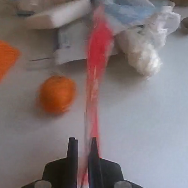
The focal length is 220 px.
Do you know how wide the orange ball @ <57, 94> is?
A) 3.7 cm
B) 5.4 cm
A)
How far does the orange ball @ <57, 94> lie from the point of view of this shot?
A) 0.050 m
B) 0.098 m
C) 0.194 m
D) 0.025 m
C)
